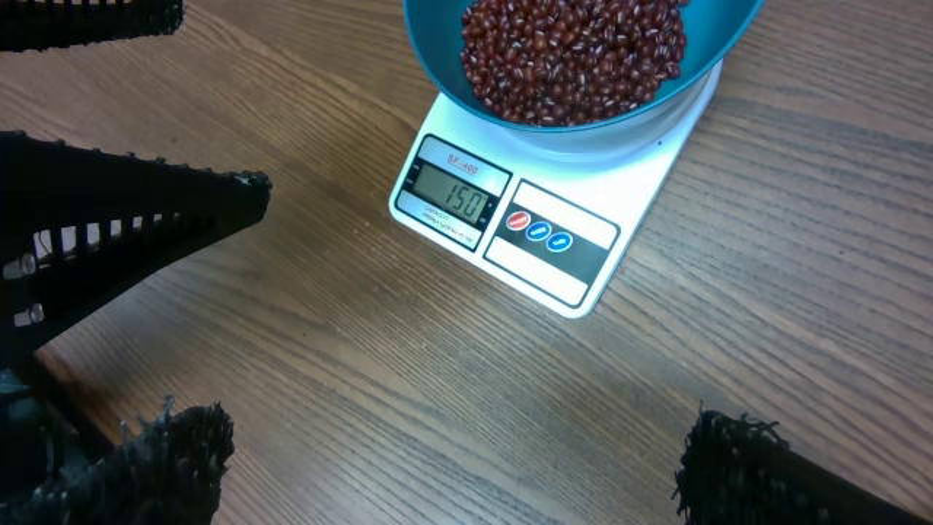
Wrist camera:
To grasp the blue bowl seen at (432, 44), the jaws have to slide left.
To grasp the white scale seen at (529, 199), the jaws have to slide right.
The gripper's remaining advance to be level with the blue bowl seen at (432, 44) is 21 centimetres.
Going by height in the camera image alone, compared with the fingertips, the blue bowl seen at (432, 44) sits higher.
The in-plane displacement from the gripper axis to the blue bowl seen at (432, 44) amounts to 2 centimetres to the left and 7 centimetres up.
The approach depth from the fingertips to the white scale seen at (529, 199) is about 21 centimetres.
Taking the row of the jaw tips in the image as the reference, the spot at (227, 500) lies below it.
